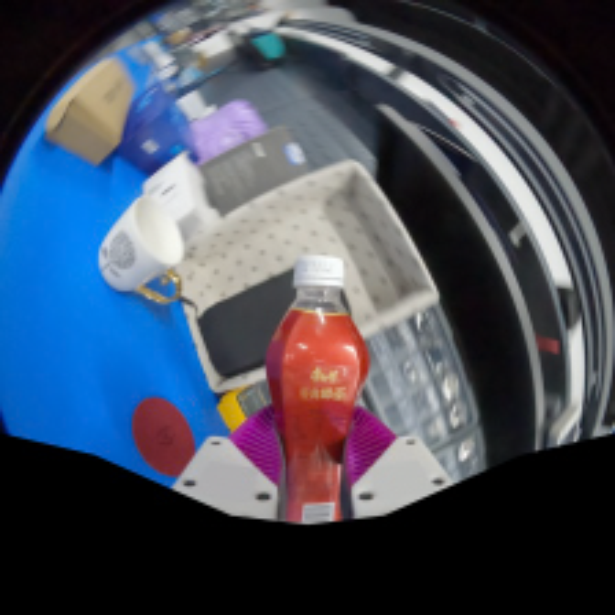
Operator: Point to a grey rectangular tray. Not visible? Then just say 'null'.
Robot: (330, 234)
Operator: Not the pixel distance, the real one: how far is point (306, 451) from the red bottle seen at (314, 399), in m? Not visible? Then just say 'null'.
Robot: 0.033 m
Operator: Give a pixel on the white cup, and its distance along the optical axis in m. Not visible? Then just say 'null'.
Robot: (138, 256), 0.180 m
